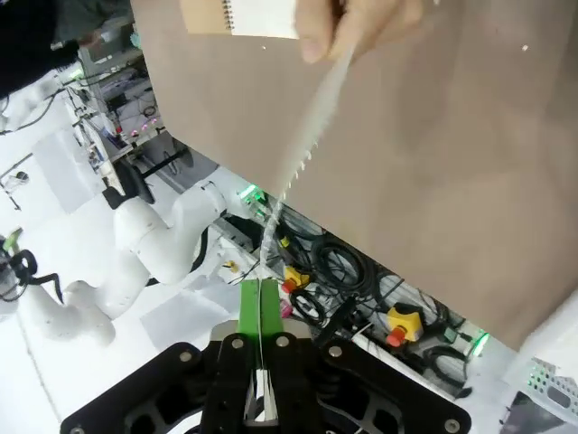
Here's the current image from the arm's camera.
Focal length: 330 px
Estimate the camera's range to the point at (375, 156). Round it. 40 cm
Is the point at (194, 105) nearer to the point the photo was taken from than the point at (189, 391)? no
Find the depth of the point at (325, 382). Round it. 10 cm
